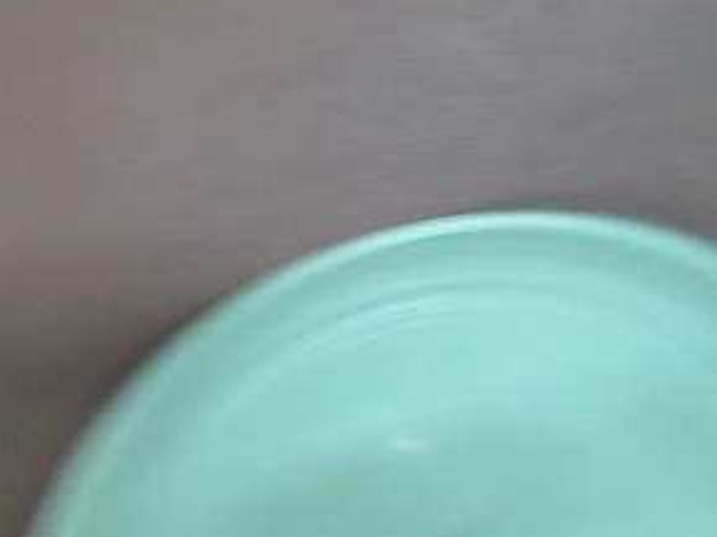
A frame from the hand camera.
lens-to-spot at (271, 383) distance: 20.5 cm.
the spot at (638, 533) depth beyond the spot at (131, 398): 3.4 cm.
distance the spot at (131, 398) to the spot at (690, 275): 11.3 cm.
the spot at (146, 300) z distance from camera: 20.9 cm.
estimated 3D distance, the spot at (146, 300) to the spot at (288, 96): 5.3 cm.
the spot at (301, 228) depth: 21.2 cm.
